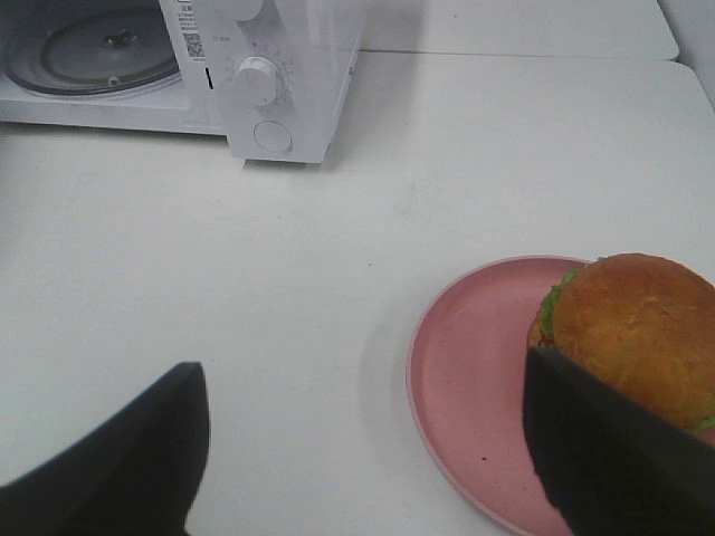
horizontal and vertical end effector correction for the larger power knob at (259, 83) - Left by 0.07 m, up by 0.03 m
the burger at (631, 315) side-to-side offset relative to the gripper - Right by 0.15 m
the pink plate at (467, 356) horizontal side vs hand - Right
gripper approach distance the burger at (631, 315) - 0.16 m
